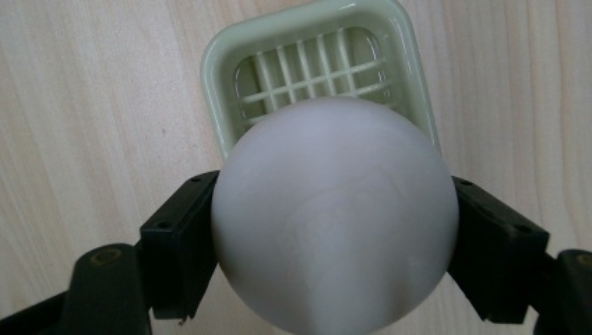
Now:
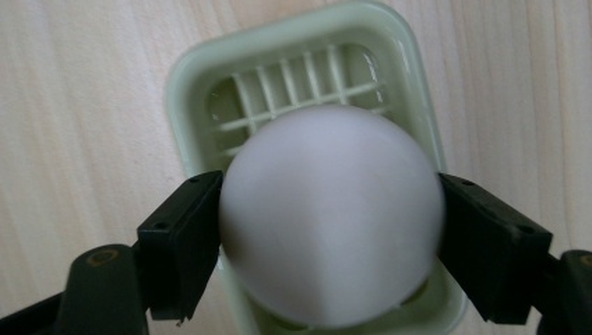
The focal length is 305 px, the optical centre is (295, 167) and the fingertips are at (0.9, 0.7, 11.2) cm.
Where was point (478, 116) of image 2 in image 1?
[463, 95]
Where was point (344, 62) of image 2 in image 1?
[349, 42]
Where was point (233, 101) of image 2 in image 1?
[253, 76]
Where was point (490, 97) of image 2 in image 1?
[474, 78]
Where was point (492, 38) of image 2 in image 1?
[475, 27]
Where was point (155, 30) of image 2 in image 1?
[184, 13]
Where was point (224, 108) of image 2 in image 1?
[245, 82]
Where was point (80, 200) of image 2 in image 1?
[113, 166]
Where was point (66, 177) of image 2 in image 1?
[100, 144]
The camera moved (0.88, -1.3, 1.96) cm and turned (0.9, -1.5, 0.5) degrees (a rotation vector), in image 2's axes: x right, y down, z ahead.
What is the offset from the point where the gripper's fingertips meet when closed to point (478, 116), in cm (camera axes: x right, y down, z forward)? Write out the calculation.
In image 1: (463, 95)
Lens distortion: small
With the camera's turn undone = (463, 95) rotated by (-0.9, 1.5, -0.5) degrees = (472, 97)
Parallax in y = 97 - 116 = -19 px
Pixels from centre = 97 - 167 = -70 px
Depth = (focal length * move down - pixels from centre * move ahead) / parallax = (305 * (-1.3) - (-70) * 1.96) / (-19) = (-396.5 - (-137.2)) / (-19) = -259.3 / (-19) = 13.6 cm
Right of the camera = (x - centre x) * depth / focal length = (478 - 295) * 13.6 / 305 = 8.2 cm
Down from the camera = (y - centre y) * depth / focal length = (116 - 167) * 13.6 / 305 = -2.3 cm
From the fingertips = (right, down, depth) - fingertips = (8.2, -2.3, 13.6) - (0.9, 0.7, 11.2) = (7.3, -3.0, 2.4) cm
Between the fingers? no
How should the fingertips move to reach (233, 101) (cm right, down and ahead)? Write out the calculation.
In image 1: (253, 76)
Lens distortion: small
With the camera's turn undone = (253, 76) rotated by (-0.9, 1.5, -0.5) degrees = (261, 82)
Parallax in x = 261 - 233 = 28 px
Pixels from centre = 261 - 295 = -34 px
Depth = (focal length * move right - pixels from centre * move ahead) / parallax = (305 * 0.88 - (-34) * 1.96) / 28 = (268.4 - (-66.64)) / 28 = 335.04 / 28 = 12.0 cm
Right of the camera = (x - centre x) * depth / focal length = (233 - 295) * 12.0 / 305 = -2.4 cm
Down from the camera = (y - centre y) * depth / focal length = (101 - 167) * 12.0 / 305 = -2.6 cm
From the fingertips = (right, down, depth) - fingertips = (-2.4, -2.6, 12.0) - (0.9, 0.7, 11.2) = (-3.3, -3.3, 0.8) cm
Between the fingers? no
